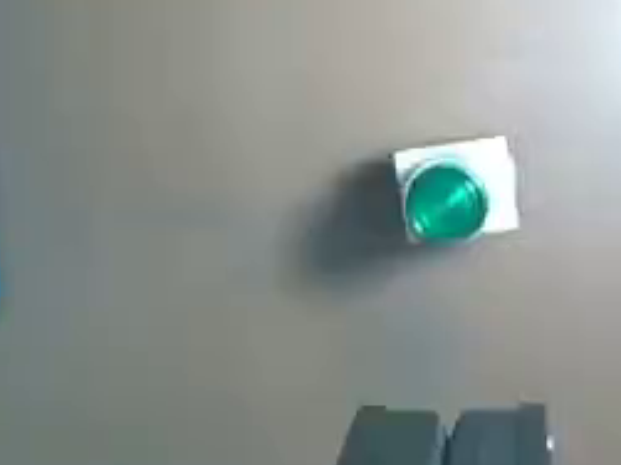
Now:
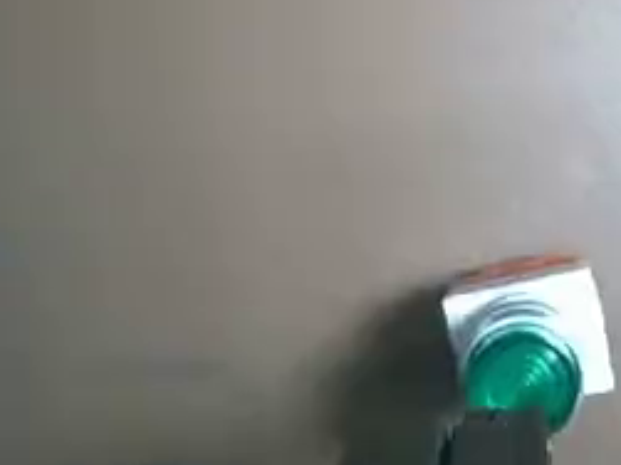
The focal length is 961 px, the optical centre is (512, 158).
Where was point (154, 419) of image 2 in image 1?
[163, 251]
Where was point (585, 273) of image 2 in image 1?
[502, 141]
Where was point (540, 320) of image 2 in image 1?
[462, 162]
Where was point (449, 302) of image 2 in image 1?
[397, 156]
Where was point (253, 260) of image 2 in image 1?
[250, 130]
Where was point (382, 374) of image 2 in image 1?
[345, 225]
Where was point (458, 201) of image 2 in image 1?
[414, 93]
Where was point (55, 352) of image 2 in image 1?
[87, 194]
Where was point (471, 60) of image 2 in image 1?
out of view
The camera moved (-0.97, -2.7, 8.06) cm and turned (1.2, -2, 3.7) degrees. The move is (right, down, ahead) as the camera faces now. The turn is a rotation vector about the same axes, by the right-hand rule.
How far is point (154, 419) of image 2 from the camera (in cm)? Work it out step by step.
Same point in image 1: (163, 251)
Lens distortion: small
Without the rotation = (163, 251) rotated by (-1.2, 2, -3.7) degrees = (207, 291)
Parallax in y = 291 - 419 = -128 px
Pixels from centre = 291 - 158 = 133 px
Depth = (focal length * move down - pixels from centre * move ahead) / parallax = (961 * (-2.7) - 133 * 8.06) / (-128) = (-2594.7 - 1071.98) / (-128) = -3666.68 / (-128) = 28.6 cm
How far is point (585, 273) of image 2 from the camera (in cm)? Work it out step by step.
Same point in image 1: (502, 141)
Lens distortion: small
Without the rotation = (502, 141) rotated by (-1.2, 2, -3.7) degrees = (535, 161)
Parallax in y = 161 - 273 = -112 px
Pixels from centre = 161 - 158 = 3 px
Depth = (focal length * move down - pixels from centre * move ahead) / parallax = (961 * (-2.7) - 3 * 8.06) / (-112) = (-2594.7 - 24.18) / (-112) = -2618.88 / (-112) = 23.4 cm
